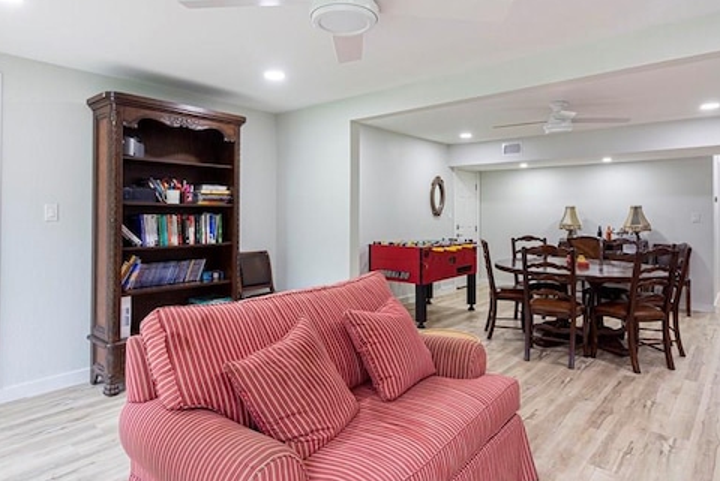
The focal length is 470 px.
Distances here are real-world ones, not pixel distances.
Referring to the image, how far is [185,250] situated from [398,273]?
2196 mm

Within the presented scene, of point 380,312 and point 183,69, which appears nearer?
point 380,312

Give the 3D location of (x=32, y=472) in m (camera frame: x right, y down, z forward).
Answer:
(-1.58, 1.12, 2.21)

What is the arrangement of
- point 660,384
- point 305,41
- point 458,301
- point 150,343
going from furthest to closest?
point 458,301
point 660,384
point 305,41
point 150,343

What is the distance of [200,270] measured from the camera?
383 cm

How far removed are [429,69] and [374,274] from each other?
175cm

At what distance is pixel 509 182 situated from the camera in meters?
8.03

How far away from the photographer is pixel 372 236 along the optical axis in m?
5.74

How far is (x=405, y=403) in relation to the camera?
1.87 meters

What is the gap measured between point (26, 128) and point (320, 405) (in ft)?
9.59

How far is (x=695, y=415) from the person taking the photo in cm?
293

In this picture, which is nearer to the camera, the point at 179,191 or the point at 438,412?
the point at 438,412

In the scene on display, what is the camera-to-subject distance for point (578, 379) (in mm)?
3545

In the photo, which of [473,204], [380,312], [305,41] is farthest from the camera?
[473,204]

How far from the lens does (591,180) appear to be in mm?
7240

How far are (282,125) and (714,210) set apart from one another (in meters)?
5.72

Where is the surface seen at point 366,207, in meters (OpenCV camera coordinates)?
(0.07, -0.40, 5.66)

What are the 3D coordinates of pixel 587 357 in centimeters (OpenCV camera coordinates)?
(194, 100, 409)

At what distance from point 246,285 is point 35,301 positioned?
1694mm

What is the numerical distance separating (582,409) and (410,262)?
2230 millimetres

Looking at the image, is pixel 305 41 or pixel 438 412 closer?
pixel 438 412

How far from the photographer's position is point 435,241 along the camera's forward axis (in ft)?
19.5

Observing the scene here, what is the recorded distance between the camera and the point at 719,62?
10.8ft
